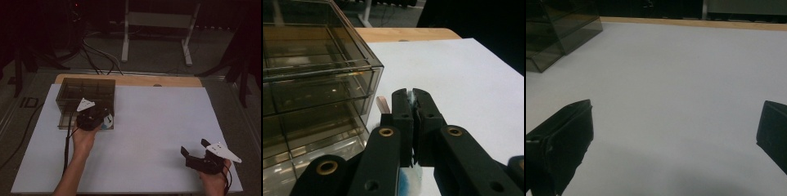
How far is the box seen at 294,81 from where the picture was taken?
116 mm
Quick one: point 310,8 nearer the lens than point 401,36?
yes
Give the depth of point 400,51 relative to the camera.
375 mm
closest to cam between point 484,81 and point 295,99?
point 295,99
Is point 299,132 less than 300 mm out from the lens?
yes
